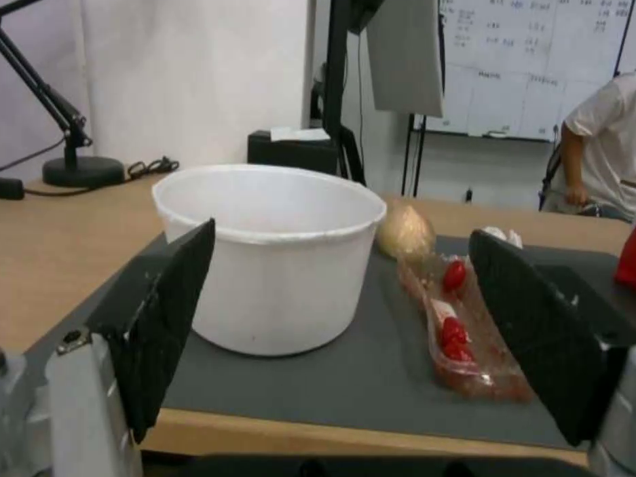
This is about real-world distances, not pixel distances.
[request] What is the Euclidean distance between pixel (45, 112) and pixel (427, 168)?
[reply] The distance separating pixel (45, 112) and pixel (427, 168) is roughly 2834 mm.
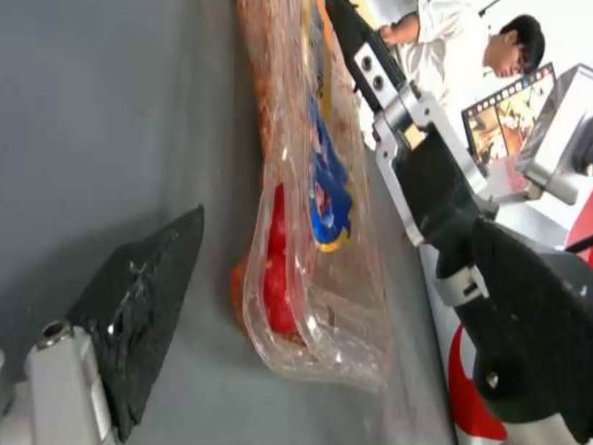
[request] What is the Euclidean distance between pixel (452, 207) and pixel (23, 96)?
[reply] The distance separating pixel (452, 207) and pixel (23, 96) is roughly 156 mm.
